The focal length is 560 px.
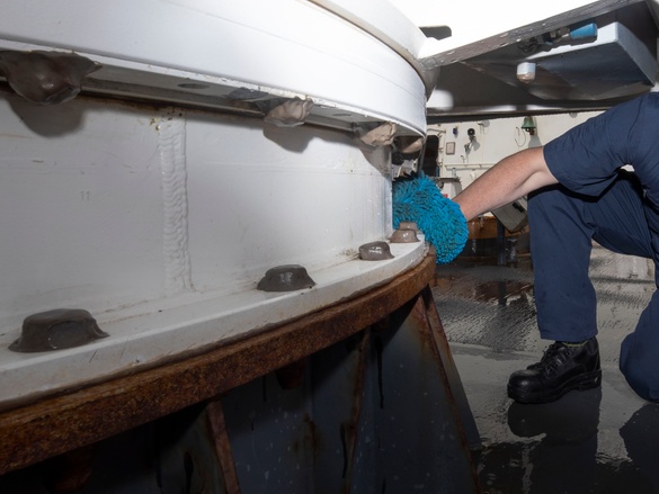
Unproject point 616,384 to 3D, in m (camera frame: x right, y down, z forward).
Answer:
(0.90, 0.43, 1.67)

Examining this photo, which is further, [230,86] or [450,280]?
[450,280]

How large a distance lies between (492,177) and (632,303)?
62.5 inches

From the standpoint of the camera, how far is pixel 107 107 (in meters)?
0.57

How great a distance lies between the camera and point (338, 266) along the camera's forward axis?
0.80 meters

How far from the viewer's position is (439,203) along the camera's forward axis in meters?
1.27

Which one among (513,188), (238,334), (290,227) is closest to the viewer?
(238,334)

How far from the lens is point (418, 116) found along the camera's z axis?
1.06 metres

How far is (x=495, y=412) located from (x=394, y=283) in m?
0.94

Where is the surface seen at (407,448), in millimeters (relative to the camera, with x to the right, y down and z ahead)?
(132, 334, 929)

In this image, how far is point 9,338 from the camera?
1.68ft

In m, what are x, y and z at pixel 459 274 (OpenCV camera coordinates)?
(0.90, 0.18, 3.79)

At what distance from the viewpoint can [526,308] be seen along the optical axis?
2621 mm

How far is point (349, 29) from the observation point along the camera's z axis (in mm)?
765

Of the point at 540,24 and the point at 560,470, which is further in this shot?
the point at 560,470

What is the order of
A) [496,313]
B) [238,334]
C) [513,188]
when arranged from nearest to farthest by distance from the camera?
[238,334] → [513,188] → [496,313]

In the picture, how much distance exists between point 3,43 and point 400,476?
31.6 inches

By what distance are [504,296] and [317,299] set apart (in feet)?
8.15

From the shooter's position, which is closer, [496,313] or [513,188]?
[513,188]

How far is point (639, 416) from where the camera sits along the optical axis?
145cm

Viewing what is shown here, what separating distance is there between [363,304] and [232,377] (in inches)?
8.3

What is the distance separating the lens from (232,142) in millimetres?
676

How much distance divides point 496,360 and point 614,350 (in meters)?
0.45
